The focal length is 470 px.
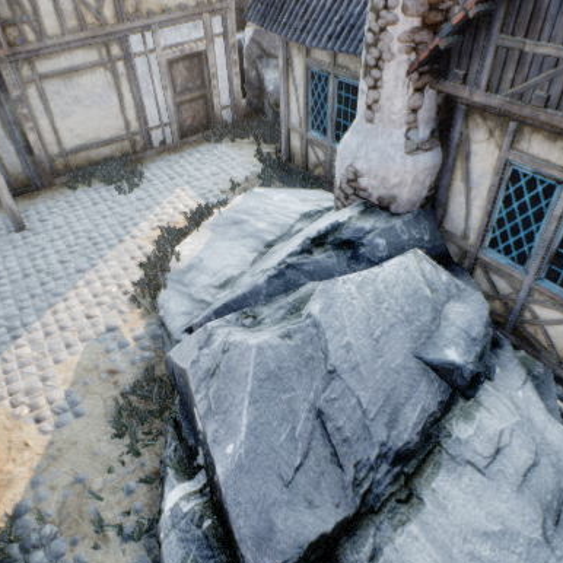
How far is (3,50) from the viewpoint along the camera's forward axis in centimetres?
972

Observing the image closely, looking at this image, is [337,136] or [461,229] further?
[337,136]

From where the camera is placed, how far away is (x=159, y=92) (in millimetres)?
12400

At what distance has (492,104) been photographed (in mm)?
5880

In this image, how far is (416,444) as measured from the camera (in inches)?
211

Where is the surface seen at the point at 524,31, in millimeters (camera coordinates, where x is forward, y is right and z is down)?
(5370, 2468, -2542)

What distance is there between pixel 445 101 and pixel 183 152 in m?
8.13

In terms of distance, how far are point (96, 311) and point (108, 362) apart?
133 centimetres

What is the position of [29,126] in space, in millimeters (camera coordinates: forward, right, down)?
(10995, -6023, -3640)

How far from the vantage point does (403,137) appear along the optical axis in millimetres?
6826

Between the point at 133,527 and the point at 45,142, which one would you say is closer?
the point at 133,527

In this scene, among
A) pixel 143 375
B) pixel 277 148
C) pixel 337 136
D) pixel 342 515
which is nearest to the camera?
pixel 342 515

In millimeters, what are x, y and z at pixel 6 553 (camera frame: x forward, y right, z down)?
(4620, -3040, 3004)

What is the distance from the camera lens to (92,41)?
35.8 feet

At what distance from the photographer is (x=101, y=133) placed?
39.4 ft

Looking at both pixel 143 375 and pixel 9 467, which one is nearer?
pixel 9 467

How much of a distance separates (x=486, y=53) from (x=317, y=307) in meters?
3.40

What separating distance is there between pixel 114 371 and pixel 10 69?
25.4ft

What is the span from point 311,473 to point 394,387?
147 cm

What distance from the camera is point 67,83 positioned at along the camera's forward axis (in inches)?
435

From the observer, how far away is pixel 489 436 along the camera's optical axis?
18.4 feet

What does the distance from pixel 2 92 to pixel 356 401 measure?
10.3 m

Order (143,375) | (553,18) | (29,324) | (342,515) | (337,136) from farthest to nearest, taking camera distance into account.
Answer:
(337,136) > (29,324) > (143,375) > (553,18) > (342,515)
